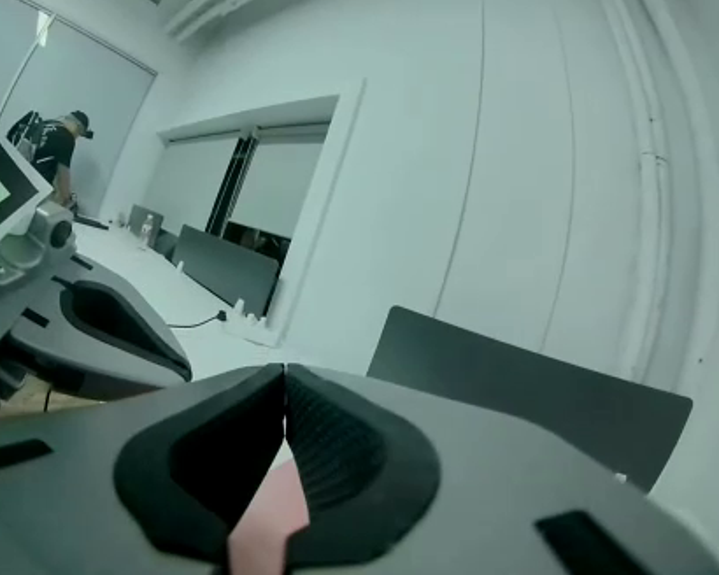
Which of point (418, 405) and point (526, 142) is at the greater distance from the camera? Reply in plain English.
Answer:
Of point (418, 405) and point (526, 142), the more distant from the viewpoint is point (526, 142).
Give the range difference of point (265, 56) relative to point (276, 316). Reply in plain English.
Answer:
The offset in depth of point (265, 56) relative to point (276, 316) is 23.8 centimeters.
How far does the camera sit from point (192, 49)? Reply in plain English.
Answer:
The camera sees point (192, 49) at a depth of 156.6 centimeters.
